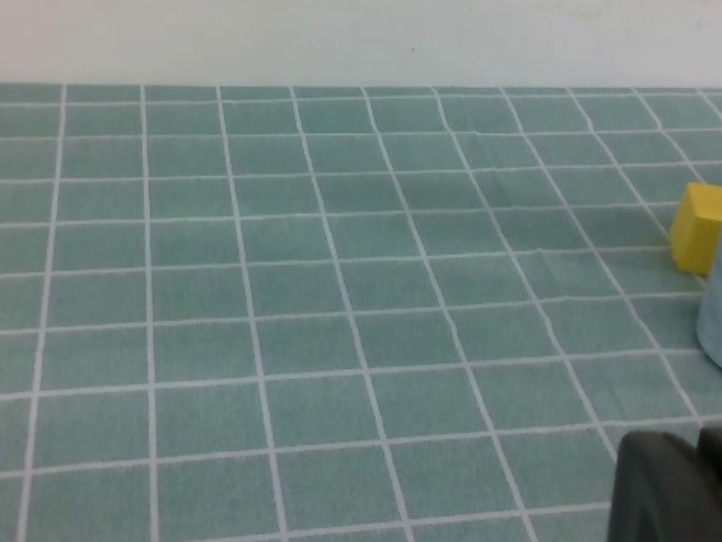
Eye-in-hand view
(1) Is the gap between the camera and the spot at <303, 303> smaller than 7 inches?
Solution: nope
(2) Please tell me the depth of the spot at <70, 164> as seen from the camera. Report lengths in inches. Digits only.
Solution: 20.5
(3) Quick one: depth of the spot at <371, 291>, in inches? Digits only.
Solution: 18.3
